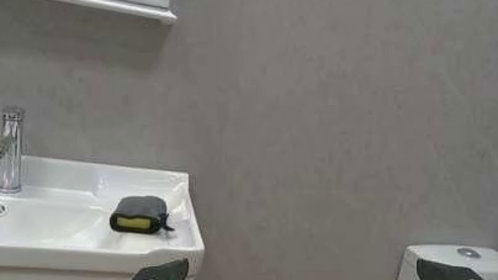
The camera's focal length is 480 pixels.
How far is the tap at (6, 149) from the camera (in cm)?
107.6
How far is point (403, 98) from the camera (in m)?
1.36
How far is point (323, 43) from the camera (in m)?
1.27
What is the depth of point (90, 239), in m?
1.04
